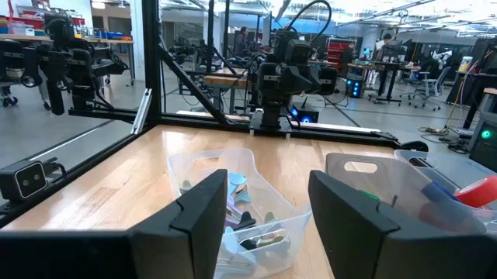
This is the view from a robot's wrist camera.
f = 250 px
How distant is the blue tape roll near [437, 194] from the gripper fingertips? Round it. The gap is 35 cm.
